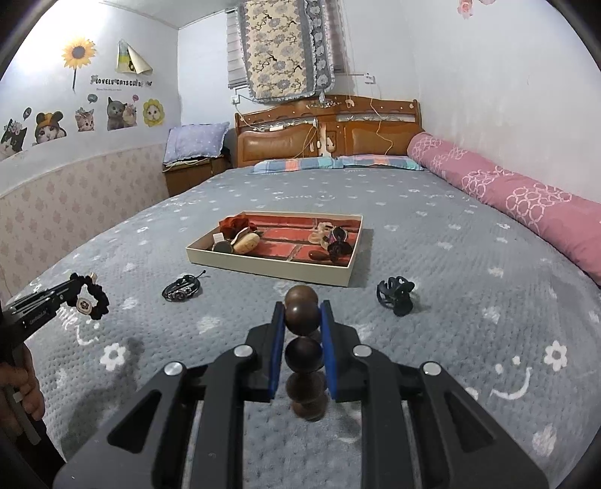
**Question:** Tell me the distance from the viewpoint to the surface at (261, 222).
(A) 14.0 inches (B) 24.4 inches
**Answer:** (B)

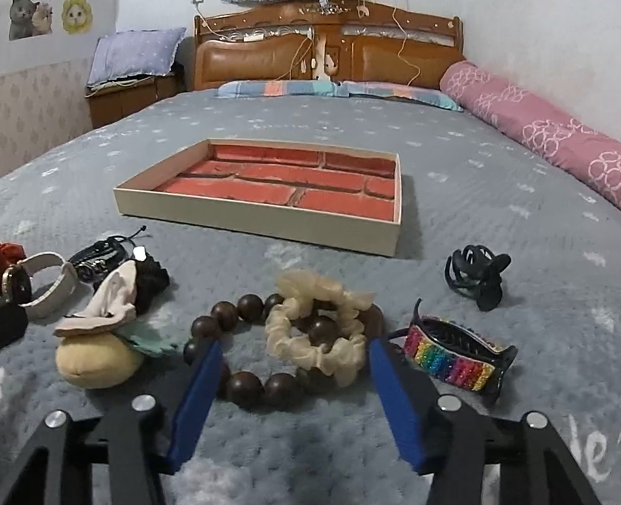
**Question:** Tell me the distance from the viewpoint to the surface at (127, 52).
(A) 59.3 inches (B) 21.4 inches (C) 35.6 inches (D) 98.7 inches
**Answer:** (A)

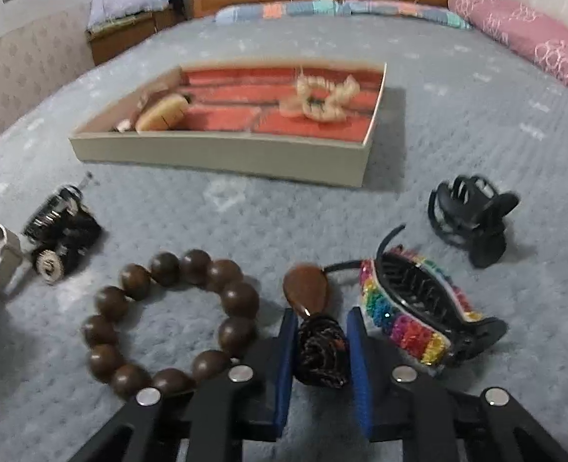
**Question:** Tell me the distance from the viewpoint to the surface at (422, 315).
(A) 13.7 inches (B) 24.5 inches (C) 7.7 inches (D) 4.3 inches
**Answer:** (D)

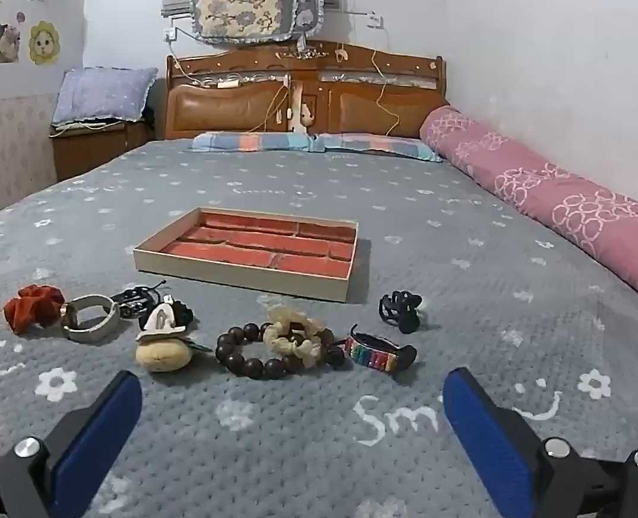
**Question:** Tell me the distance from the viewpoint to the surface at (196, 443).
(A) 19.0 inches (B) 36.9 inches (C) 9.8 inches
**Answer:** (C)

